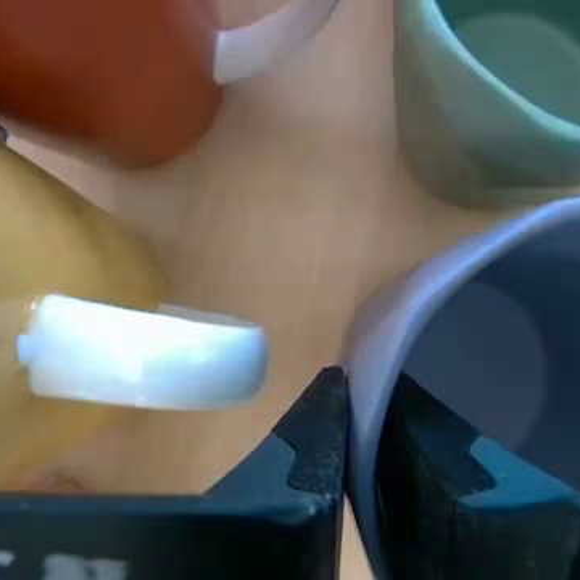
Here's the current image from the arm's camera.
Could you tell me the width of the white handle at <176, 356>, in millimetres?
About 14 millimetres.

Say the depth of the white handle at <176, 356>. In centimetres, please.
The white handle at <176, 356> sits about 8.3 centimetres away.

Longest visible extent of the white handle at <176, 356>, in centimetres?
Roughly 4.0 centimetres.

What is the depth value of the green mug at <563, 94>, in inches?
It's 7.2 inches away.

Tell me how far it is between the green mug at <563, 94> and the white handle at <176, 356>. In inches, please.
The distance is about 6.7 inches.

